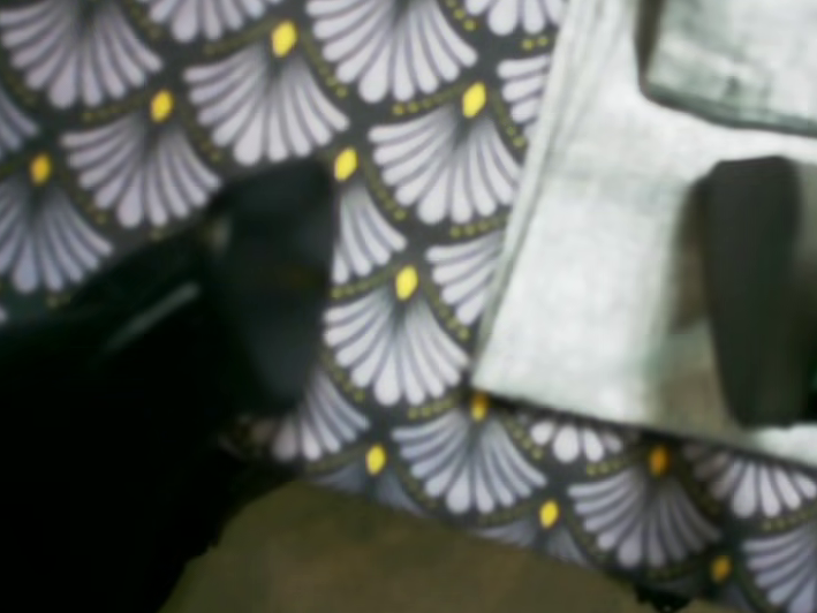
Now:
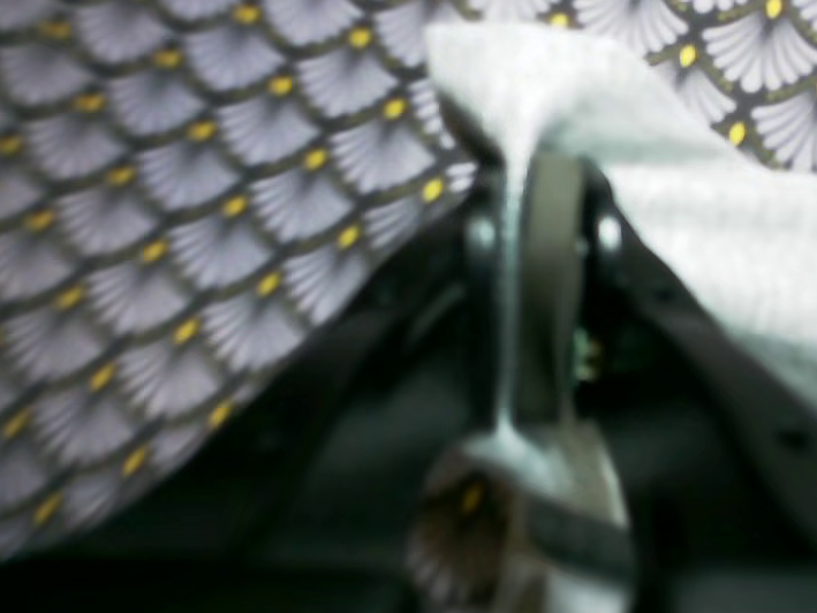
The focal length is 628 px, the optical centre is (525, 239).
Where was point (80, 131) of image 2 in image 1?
out of view
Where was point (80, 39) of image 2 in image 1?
out of view
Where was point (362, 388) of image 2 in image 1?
on the gripper
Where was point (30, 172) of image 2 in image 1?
out of view
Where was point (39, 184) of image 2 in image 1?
out of view
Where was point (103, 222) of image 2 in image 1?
out of view
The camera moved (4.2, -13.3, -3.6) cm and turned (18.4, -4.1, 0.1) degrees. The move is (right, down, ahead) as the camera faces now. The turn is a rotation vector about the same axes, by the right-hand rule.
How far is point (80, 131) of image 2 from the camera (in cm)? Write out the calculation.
In image 1: out of view, so can't triangulate
Depth ≈ 20.3 cm
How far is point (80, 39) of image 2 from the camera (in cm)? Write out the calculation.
In image 1: out of view, so can't triangulate
Depth ≈ 21.0 cm
